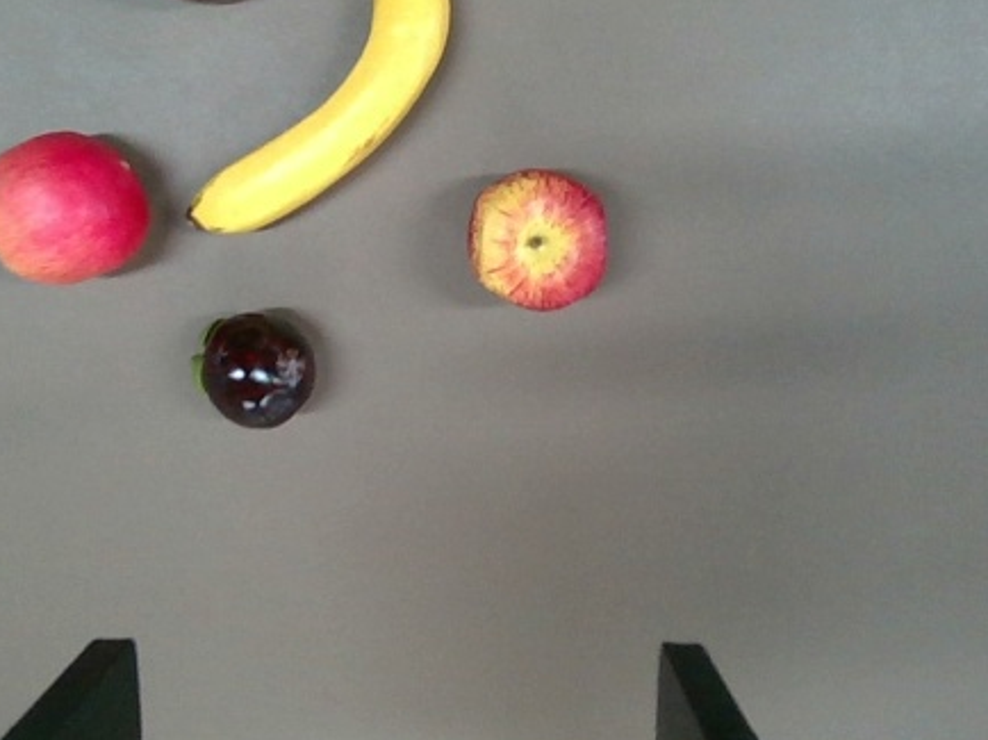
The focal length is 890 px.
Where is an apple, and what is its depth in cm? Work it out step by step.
Position in the image: (540, 226)
Edges: (538, 169), (538, 310)
Size in pixels = 310 - 169 = 141 px
True size ≈ 6.8 cm
Distance = focal length × true size / size in pixels = 890 × 6.8 / 141 = 42.9 cm
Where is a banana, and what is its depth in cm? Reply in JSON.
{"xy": [292, 169], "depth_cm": 44.1}
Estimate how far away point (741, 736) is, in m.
0.118
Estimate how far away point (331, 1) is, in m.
0.459
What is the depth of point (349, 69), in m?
0.466
